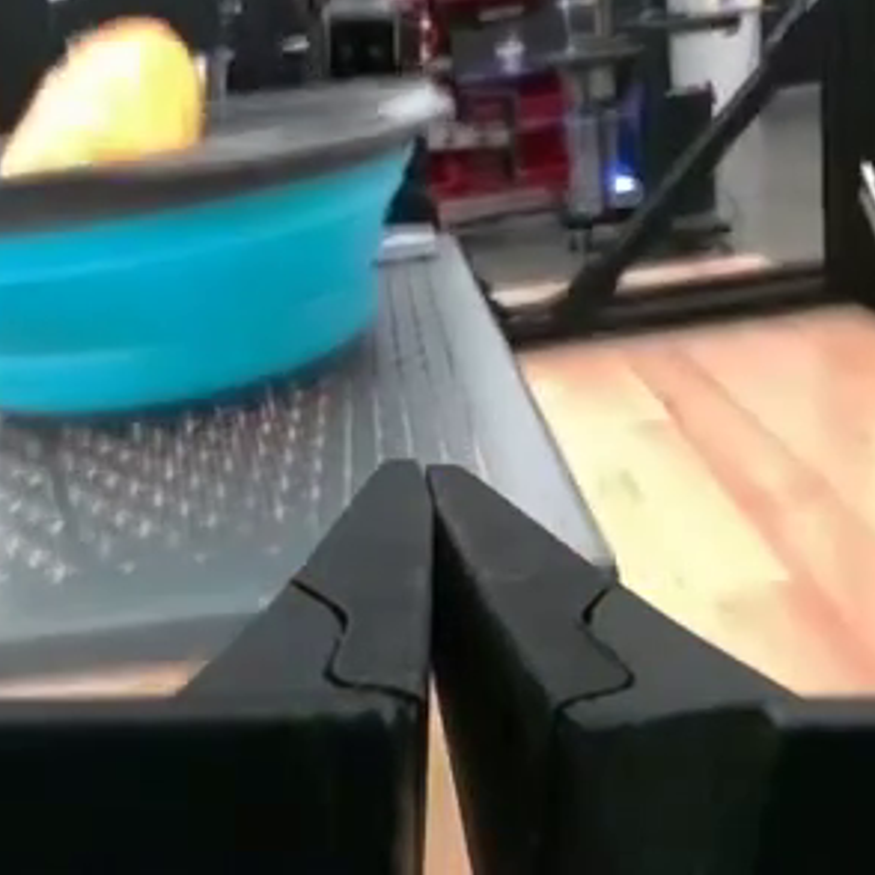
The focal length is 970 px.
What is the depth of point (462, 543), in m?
0.084
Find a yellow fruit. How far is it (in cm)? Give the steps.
Pixel: (114, 111)
Endpoints: (30, 103), (201, 78)
Span in the image = √((201 - 30)² + (103 - 78)²) = 173 px
Physical span ≈ 5.5 cm
Depth = focal length · physical span / span in the image = 970 · 5.5 / 173 = 30.8 cm
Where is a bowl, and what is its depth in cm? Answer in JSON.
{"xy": [135, 284], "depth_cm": 24.7}
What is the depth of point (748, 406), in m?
0.609
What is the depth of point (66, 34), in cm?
494.8
